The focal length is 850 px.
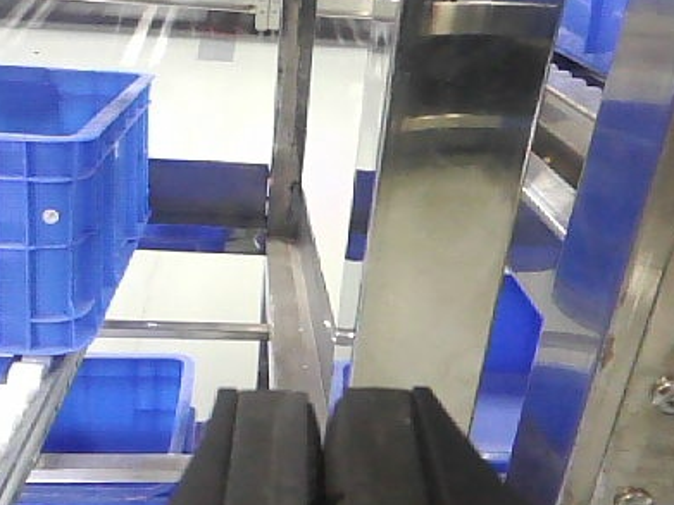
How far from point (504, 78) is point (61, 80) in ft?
2.541

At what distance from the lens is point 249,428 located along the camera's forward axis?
104 millimetres

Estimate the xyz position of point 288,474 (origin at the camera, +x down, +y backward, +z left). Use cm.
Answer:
(2.4, -9.5, 0.5)

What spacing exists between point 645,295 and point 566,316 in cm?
3.8

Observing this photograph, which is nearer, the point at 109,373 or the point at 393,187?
the point at 393,187

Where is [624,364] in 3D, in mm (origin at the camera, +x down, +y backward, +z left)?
(36, -281, -93)

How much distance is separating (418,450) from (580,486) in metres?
0.229

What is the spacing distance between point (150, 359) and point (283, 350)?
0.597m

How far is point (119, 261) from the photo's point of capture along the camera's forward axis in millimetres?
719

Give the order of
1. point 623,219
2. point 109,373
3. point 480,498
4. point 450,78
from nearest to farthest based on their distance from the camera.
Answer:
point 480,498, point 450,78, point 623,219, point 109,373

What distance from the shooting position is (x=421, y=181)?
241 millimetres

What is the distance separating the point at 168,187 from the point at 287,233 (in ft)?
0.575

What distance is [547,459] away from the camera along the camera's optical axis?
318 mm

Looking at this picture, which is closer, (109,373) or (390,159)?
(390,159)

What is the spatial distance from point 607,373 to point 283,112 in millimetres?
677

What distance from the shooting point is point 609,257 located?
275mm

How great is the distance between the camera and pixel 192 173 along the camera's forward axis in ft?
3.349

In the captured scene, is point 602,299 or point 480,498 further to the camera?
point 602,299

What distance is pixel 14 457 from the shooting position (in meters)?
0.507

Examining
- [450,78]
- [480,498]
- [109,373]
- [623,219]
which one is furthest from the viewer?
[109,373]

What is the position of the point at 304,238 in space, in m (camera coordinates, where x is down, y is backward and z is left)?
(-0.015, -0.904, 0.034)

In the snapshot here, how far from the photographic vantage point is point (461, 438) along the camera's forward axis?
0.334 ft

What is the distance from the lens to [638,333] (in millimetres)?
275
